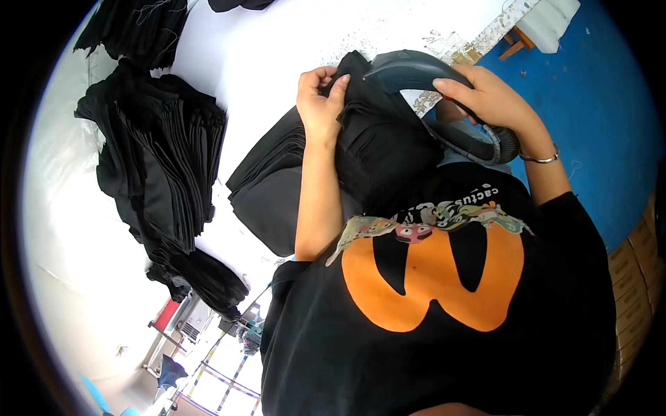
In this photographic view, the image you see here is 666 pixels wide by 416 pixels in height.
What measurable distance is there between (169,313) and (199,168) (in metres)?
3.99

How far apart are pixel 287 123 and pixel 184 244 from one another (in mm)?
547

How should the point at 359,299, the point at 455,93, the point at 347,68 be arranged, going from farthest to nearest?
the point at 347,68 → the point at 455,93 → the point at 359,299

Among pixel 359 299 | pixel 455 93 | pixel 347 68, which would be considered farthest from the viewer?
pixel 347 68

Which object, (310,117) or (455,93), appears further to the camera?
(310,117)

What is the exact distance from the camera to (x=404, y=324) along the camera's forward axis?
0.465 feet

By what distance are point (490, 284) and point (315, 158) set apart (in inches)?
10.77

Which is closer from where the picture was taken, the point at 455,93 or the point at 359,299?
the point at 359,299

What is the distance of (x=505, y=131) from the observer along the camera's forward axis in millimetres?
223

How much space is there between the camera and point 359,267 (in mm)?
169

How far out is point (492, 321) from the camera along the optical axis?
0.10 metres

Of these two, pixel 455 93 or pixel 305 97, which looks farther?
pixel 305 97

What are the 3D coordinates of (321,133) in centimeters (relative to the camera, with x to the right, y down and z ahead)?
(-3.9, -10.9, 29.2)

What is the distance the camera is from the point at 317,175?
314 millimetres

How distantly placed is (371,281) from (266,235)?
1.538 feet

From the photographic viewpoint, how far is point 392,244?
0.17 m

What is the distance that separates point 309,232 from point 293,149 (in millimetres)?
157

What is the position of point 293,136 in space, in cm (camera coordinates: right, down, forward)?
(-10.0, -13.1, 36.0)

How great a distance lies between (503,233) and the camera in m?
0.13

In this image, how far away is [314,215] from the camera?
1.068 feet

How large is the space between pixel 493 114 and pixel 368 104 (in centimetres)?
17.7

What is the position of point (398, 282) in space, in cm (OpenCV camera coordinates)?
(3.8, 5.6, 15.0)

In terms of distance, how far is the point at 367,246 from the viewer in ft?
0.60
